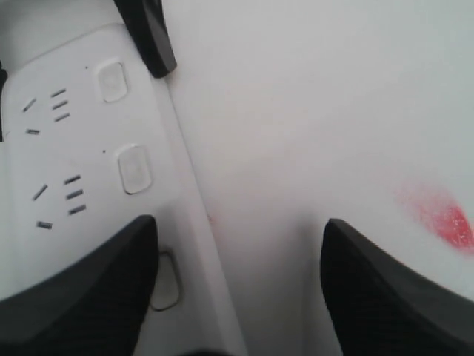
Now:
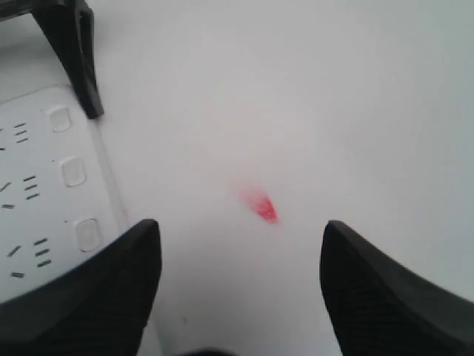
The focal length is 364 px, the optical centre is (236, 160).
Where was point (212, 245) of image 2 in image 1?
hidden
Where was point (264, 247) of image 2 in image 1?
[456, 258]
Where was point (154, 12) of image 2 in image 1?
out of view
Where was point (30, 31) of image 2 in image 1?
out of view
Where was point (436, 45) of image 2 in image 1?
out of view
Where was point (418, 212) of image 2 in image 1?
out of view
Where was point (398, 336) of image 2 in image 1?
on the gripper
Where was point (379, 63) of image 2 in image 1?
out of view
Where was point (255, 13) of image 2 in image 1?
out of view
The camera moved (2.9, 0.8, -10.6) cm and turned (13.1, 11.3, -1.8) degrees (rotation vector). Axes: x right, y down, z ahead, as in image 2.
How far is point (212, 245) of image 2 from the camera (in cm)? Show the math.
Same point in image 1: hidden, so can't triangulate
Depth ~ 22.9 cm
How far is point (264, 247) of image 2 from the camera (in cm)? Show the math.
Same point in image 1: (456, 258)
Lens distortion: small
Without the rotation = (456, 258) rotated by (-13.1, -11.3, 1.8) degrees = (378, 346)
Shift in x = 378 - 264 = 114 px
Pixels from centre = 378 - 236 = 142 px
Depth = (focal length * move right - pixels from centre * move ahead) / shift = (364 * 2.9 - 142 * (-10.6)) / 114 = (1055.6 - (-1505.2)) / 114 = 2560.8 / 114 = 22.5 cm
